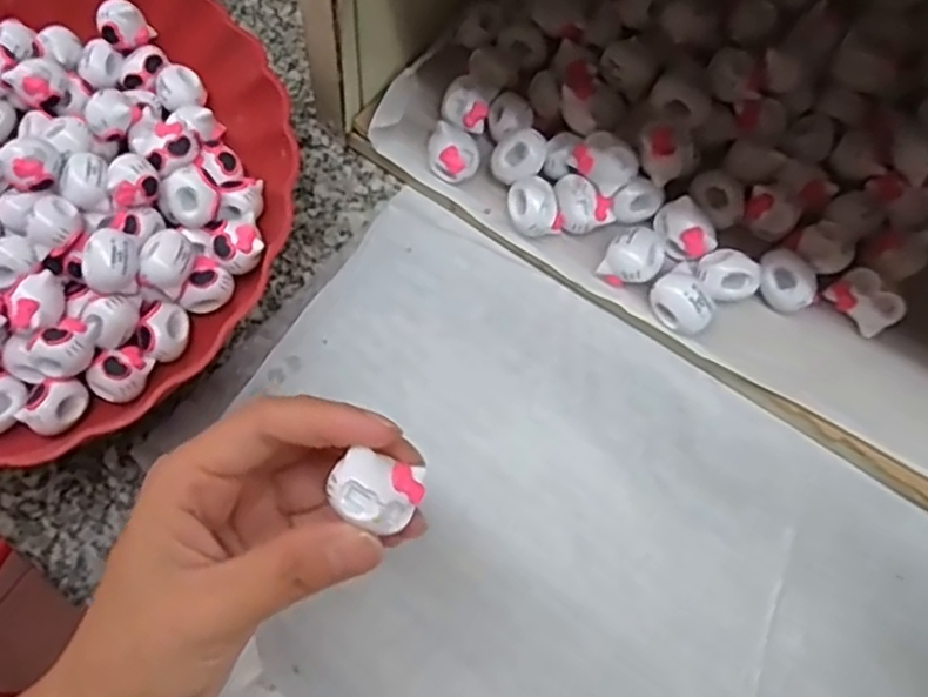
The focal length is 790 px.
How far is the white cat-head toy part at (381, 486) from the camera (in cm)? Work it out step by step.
Opposite edges: (327, 477), (418, 506)
Actual size ≈ 2.7 cm
Size in the image = √((418 - 327)² + (506 - 477)²) = 96 px
Depth = focal length · actual size / size in the image = 790 · 2.7 / 96 = 22.2 cm
